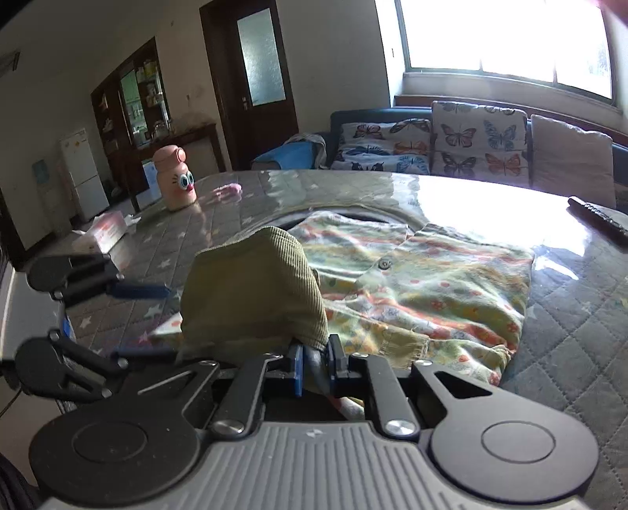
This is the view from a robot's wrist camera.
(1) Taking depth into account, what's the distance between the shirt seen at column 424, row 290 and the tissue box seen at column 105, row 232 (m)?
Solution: 0.61
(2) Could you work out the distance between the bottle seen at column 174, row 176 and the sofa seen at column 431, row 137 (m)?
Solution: 1.54
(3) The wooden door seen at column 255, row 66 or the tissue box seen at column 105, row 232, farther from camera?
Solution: wooden door
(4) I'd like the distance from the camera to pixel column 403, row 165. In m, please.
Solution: 1.55
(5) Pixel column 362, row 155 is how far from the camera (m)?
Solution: 1.67
